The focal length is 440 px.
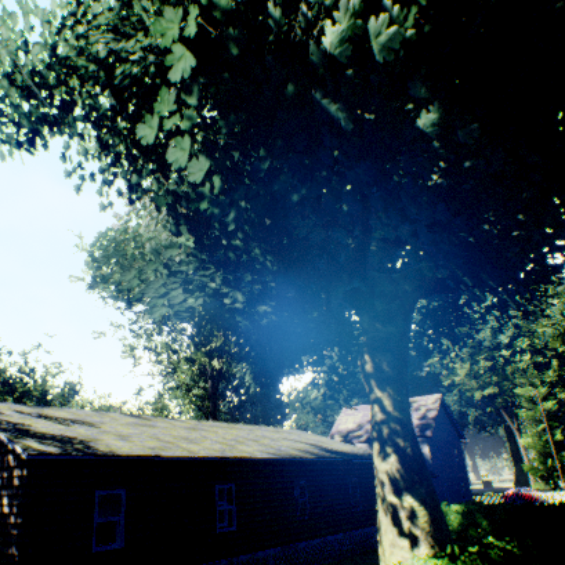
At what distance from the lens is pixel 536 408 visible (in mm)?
68229

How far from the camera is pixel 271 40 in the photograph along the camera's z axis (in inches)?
316

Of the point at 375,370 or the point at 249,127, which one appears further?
the point at 375,370

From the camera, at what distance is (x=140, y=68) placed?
31.3 feet

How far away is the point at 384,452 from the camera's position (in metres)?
14.2

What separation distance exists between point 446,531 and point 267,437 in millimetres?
10463

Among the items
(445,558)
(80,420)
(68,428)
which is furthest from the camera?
(80,420)

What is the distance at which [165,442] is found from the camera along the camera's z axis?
47.5ft

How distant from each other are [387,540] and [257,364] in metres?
11.0

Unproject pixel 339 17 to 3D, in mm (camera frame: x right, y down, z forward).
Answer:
(616, -3087, 5592)

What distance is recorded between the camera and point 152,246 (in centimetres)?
1595

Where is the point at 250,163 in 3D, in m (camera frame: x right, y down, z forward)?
(-0.84, -2.87, 11.11)

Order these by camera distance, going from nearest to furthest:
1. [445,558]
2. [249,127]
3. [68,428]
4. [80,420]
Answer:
[249,127], [445,558], [68,428], [80,420]

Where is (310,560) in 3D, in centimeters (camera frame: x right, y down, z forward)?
(116, 1216, 1875)

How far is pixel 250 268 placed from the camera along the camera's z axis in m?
9.75

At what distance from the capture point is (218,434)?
19.3 m

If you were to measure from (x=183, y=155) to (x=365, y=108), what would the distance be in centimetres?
457

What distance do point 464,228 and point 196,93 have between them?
745cm

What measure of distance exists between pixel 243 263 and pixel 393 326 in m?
7.47

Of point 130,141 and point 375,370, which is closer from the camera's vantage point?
point 130,141

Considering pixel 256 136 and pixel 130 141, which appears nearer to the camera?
pixel 256 136

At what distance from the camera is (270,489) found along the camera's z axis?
58.9 ft

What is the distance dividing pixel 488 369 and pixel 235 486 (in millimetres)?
73935
